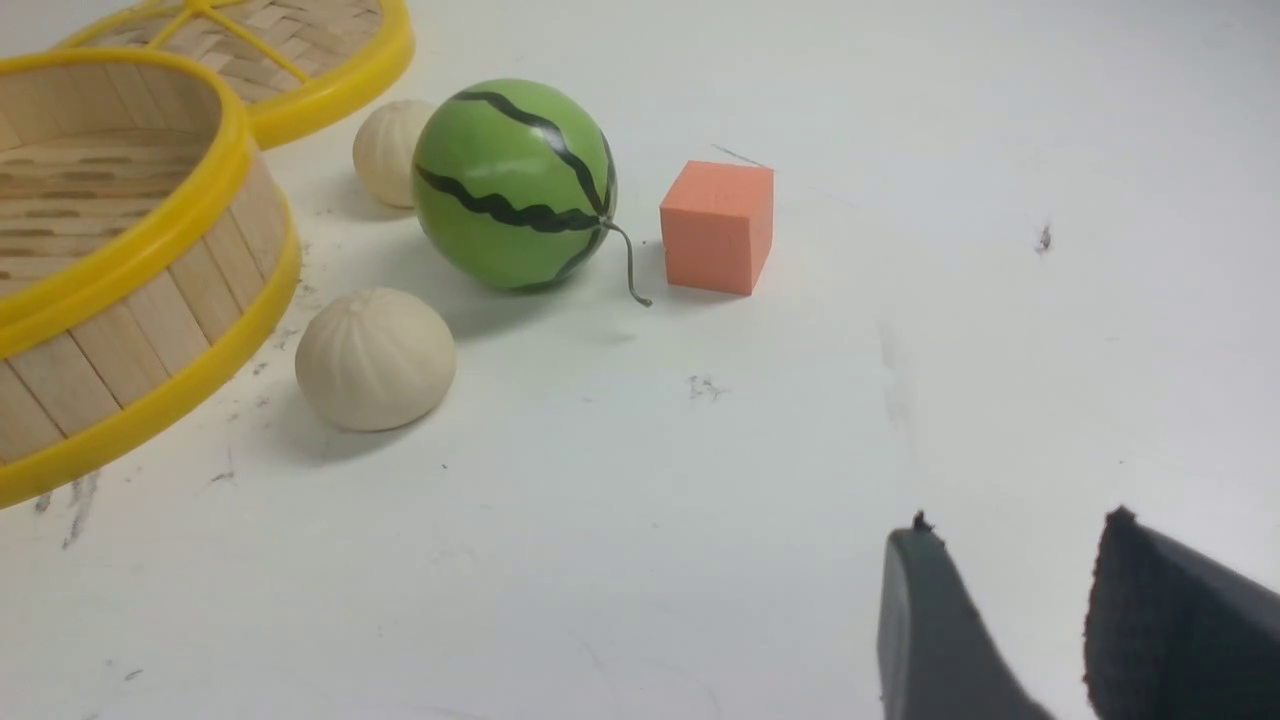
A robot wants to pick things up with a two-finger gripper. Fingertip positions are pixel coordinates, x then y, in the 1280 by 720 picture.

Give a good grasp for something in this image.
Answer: [[654, 238], [795, 258]]

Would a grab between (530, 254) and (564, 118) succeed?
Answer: Yes

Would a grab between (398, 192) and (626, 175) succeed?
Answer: Yes

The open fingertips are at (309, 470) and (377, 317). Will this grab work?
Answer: Yes

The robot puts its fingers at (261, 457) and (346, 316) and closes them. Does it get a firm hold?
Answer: No

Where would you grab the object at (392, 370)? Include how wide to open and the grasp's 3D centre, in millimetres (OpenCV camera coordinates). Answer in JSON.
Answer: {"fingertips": [[272, 393], [494, 373]], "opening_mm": 78, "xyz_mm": [-96, 2, 315]}

